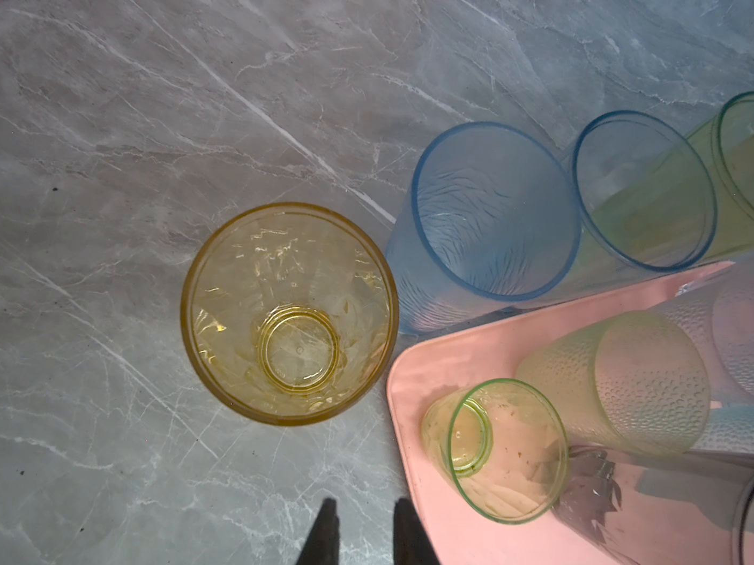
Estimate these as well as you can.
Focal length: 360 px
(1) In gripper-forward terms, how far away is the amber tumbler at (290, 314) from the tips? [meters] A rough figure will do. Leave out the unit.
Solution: 0.18
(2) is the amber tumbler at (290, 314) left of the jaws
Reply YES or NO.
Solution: YES
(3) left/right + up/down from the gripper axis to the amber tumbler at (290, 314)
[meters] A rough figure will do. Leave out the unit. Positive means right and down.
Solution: (-0.06, 0.04)
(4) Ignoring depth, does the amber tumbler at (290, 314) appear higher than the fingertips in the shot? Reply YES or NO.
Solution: YES
